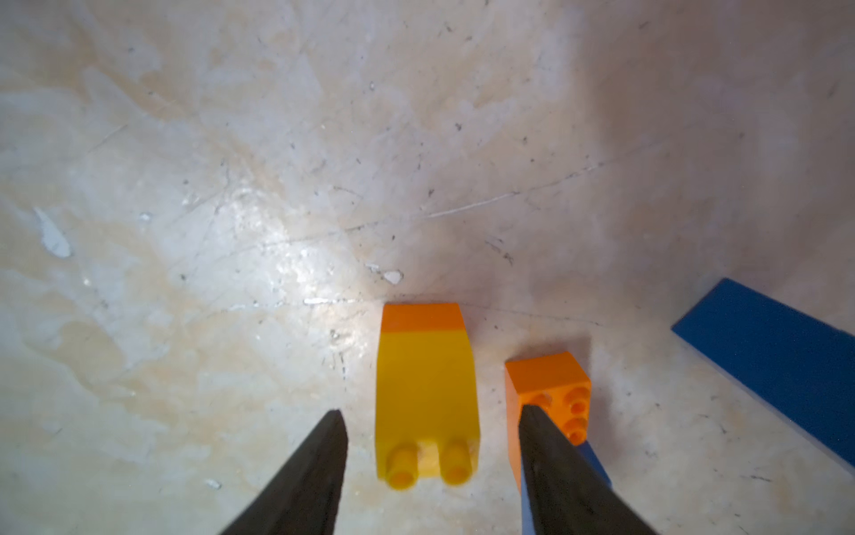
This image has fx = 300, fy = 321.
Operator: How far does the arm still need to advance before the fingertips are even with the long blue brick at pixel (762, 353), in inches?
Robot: 0.9
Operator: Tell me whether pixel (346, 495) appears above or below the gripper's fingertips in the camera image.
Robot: below
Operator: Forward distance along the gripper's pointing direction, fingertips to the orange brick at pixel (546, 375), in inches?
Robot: 1.4
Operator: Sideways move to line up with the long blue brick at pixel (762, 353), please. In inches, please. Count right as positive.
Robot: 4.8
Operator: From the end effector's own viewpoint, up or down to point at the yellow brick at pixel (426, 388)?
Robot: up
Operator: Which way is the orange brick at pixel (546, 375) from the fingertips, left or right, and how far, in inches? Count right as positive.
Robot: 2.0
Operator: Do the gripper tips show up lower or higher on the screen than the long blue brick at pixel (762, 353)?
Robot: lower
